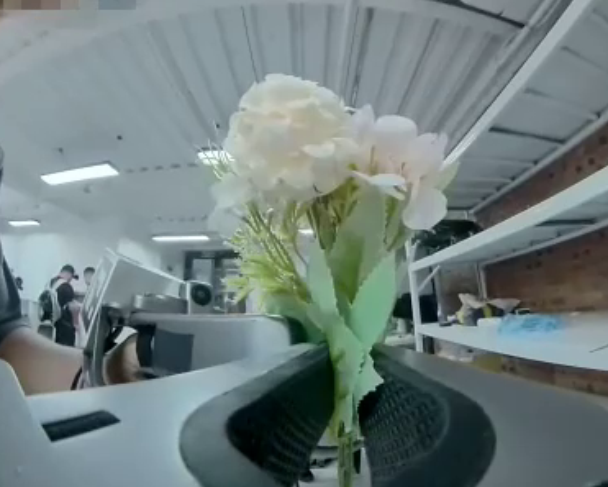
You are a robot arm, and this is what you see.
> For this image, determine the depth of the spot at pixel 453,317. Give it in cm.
125.3 centimetres
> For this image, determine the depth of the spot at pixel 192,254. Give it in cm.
588.1 centimetres
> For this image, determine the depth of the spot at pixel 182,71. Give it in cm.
163.4 centimetres
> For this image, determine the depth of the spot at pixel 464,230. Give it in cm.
115.8 centimetres
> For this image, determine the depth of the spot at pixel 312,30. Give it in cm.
131.1 centimetres
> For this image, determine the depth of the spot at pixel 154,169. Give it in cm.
307.8 centimetres
